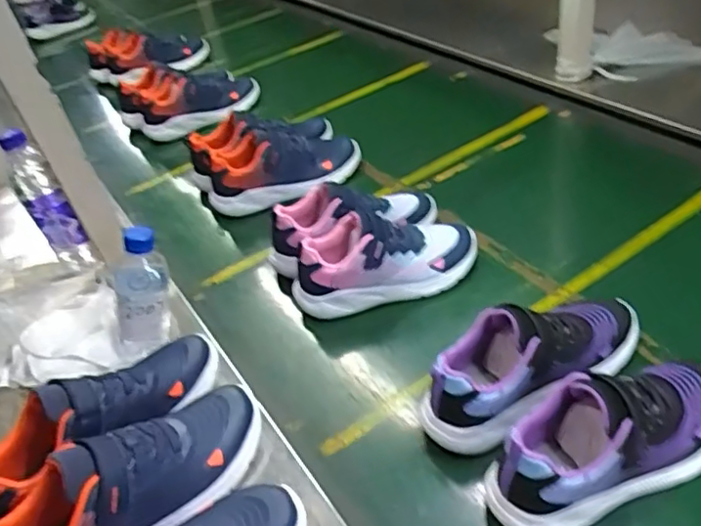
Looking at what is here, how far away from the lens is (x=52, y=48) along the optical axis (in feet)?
6.005

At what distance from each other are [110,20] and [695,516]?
1.998 meters

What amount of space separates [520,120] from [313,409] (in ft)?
2.154

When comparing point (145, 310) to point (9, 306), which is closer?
point (145, 310)

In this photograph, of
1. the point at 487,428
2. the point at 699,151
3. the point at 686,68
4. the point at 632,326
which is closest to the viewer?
the point at 487,428

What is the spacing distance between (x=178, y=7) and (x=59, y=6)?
0.368 meters

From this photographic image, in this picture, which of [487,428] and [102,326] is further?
[102,326]

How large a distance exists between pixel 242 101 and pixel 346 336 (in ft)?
2.192

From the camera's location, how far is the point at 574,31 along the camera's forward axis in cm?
104.9

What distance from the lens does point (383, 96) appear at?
1.247 m

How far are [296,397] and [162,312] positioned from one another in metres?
0.182

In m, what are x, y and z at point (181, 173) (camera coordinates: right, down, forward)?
(-0.309, -0.164, 1.116)

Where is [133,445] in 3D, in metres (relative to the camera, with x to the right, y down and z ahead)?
(-0.190, 0.160, 0.535)

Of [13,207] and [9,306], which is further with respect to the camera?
[13,207]

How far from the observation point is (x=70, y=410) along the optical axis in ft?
1.829

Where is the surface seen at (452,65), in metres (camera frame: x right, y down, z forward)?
(0.209, -0.407, 1.226)

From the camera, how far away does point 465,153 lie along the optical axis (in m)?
1.002

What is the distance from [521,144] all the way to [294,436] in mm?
629

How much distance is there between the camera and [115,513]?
503 millimetres

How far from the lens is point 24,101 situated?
24.25 inches

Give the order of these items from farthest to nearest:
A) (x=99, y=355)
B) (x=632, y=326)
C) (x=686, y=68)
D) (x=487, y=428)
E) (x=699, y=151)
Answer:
1. (x=686, y=68)
2. (x=699, y=151)
3. (x=99, y=355)
4. (x=632, y=326)
5. (x=487, y=428)

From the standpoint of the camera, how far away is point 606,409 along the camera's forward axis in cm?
49.3

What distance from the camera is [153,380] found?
24.68 inches
